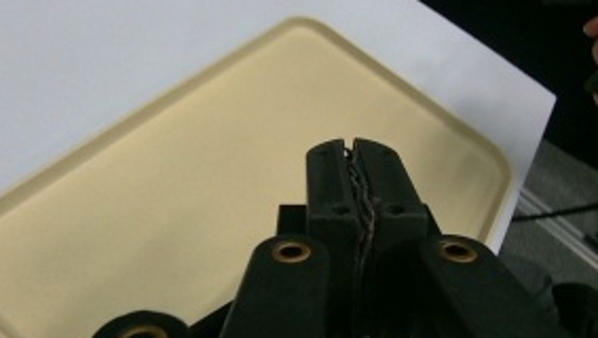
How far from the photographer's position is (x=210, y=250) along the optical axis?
29.4cm

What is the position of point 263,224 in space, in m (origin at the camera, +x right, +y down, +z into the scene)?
(-0.025, 0.039, 0.317)

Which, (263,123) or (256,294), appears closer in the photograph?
(256,294)

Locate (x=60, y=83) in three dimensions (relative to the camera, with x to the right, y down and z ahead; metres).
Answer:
(-0.174, -0.063, 0.335)

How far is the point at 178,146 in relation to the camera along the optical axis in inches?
13.10

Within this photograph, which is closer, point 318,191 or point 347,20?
point 318,191

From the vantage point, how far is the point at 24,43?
1.135ft

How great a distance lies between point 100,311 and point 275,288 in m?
0.22

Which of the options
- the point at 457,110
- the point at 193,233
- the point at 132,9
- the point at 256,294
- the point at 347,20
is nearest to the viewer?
the point at 256,294

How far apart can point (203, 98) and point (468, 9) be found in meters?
0.97

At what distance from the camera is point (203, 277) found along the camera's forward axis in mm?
282

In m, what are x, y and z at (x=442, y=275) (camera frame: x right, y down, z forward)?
(0.021, 0.016, 0.068)

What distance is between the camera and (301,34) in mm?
462

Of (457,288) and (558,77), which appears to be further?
(558,77)

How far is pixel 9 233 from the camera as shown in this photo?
0.26 meters

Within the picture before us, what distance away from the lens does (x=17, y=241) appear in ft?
0.85

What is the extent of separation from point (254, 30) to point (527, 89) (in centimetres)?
33.7

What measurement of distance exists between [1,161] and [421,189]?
30.8 cm

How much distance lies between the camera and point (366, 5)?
542 mm

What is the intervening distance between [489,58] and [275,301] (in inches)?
22.59

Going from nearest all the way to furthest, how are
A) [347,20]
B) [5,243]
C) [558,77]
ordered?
[5,243] < [347,20] < [558,77]

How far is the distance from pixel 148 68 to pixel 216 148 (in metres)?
0.09

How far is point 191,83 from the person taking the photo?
364 mm
